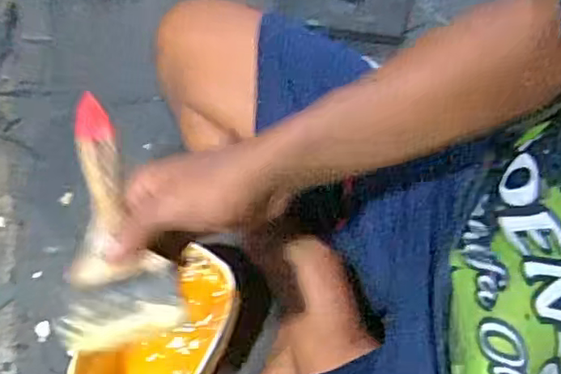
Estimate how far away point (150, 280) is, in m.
0.399
